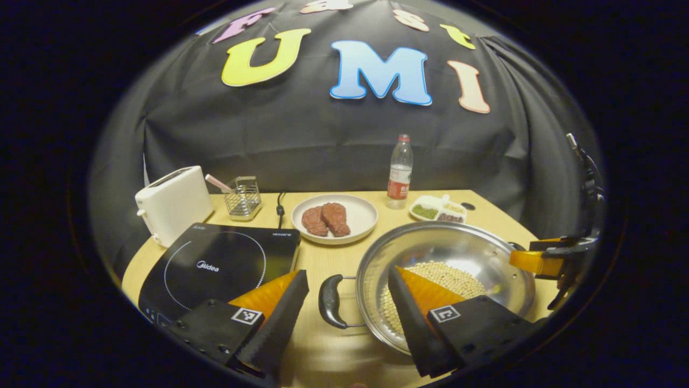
**Which is closer to where the photo was taken from, the flat black induction cooktop @ [215, 264] or the point at [401, 195]?**
The flat black induction cooktop @ [215, 264] is closer.

**Given the point at [240, 279] and the point at [310, 124], return the one closer to the camera.**
The point at [240, 279], it seems.

**What depth would a depth sensor at the camera report for the point at [370, 151]? (in centimetres) Roughly is fine.**
56 centimeters or so.

**what depth is the point at [380, 110] at
(in centimetres) Roughly is fine.**
Looks like 50 centimeters.

**Please compute the straight-line distance between the point at [380, 110] and the flat black induction cooktop @ [215, 264]. (in centimetres) Roughly is fine.**
Around 64 centimeters.

**Give the depth of the point at [360, 244] relative to the camera. (in centimetres) Roughly is fine.**
The camera is 35 centimeters from the point at [360, 244].

**Estimate how far from the lens the point at [436, 173] is. (in centimetres) Roughly is fine.**
It's about 59 centimeters away.

**Measure the point at [436, 173] to the point at [240, 279], straight line. (in centimetres) Roughly is fine.**
Somewhere around 70 centimeters.

